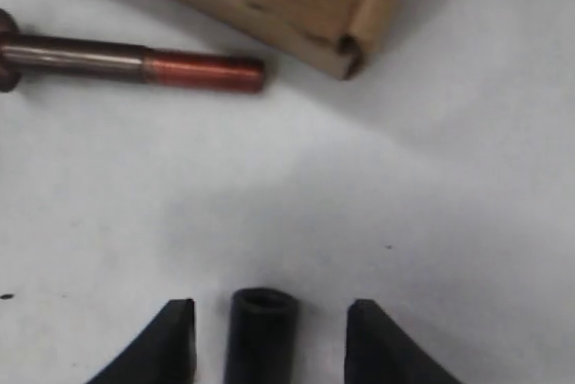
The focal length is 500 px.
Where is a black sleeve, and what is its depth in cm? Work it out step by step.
Location: (257, 365)
Endpoints: (225, 359), (292, 367)
Size in pixels = sqrt((292 - 225)**2 + (367 - 359)**2) = 67 px
Actual size ~ 1.8 cm
Distance from the camera = focal length * actual size / size in pixels = 500 * 1.8 / 67 = 13.4 cm
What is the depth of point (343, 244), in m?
0.136
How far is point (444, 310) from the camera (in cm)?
13.7
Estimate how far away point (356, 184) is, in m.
0.134
